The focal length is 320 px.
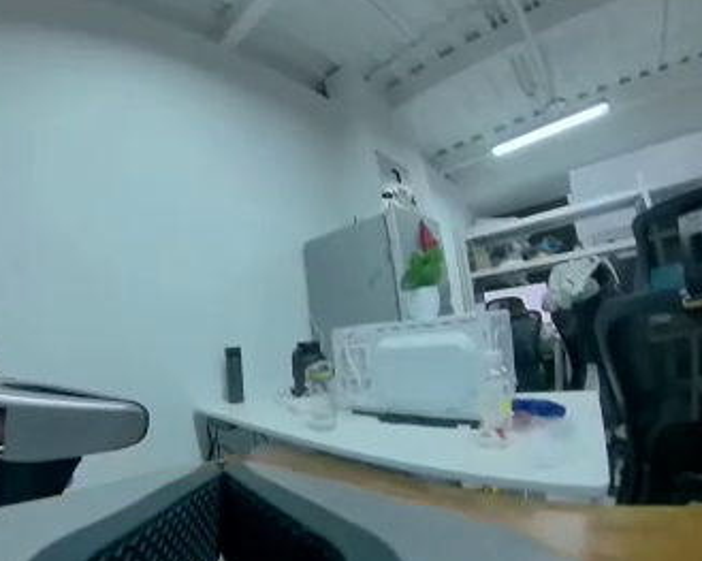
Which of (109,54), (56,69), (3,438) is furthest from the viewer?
(109,54)

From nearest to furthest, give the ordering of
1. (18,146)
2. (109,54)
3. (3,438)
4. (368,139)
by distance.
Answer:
(3,438) → (18,146) → (109,54) → (368,139)

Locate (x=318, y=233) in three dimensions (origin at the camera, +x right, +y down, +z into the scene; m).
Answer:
(-0.172, -0.265, 1.834)

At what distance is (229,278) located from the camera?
4.242 ft

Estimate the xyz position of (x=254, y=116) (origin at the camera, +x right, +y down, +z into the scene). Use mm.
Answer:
(-468, -913, 1617)

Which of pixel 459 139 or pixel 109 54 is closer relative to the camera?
pixel 109 54

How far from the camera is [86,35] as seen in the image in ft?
2.949

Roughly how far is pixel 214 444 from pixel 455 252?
10.428 feet

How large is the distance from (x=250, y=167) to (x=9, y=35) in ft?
4.183

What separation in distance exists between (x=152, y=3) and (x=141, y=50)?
425mm

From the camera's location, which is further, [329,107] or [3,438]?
[329,107]

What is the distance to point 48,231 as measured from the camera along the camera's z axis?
72.2 cm

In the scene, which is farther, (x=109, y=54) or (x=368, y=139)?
(x=368, y=139)

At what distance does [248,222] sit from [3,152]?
106.2cm

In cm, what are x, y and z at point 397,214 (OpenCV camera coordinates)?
(20.3, -27.6, 141.7)

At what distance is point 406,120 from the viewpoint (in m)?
2.790

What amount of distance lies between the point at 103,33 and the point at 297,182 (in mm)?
1262

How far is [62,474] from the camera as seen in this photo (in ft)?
0.358

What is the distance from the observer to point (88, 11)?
2.995 ft

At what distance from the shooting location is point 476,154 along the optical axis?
364.5cm

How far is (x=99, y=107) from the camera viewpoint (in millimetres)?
923

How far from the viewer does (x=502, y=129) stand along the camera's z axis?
3.471m

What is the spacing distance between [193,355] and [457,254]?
3170 millimetres
